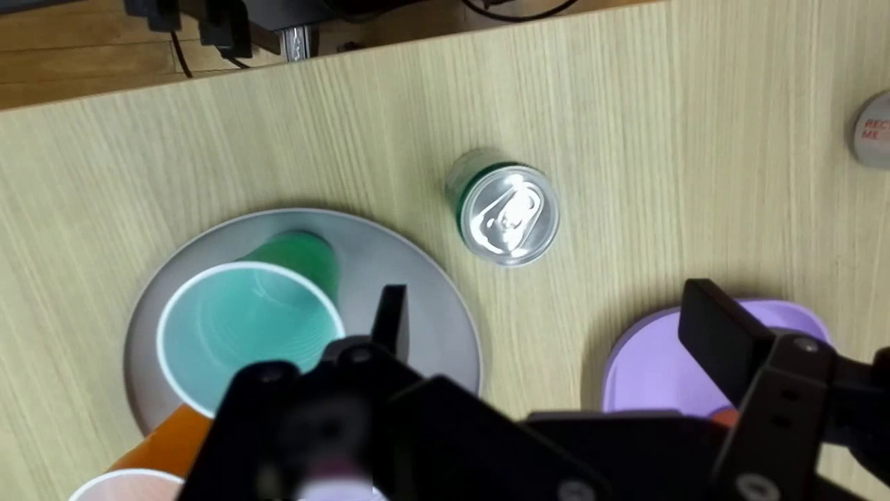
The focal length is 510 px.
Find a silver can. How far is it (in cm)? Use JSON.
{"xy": [498, 192], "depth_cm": 26.1}
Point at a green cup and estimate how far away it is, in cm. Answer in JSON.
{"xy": [252, 314], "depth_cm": 33.3}
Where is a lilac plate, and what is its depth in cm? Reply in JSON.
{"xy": [656, 380], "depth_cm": 42.3}
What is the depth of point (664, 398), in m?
0.429
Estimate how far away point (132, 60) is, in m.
1.083
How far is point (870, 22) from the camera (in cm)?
35.8
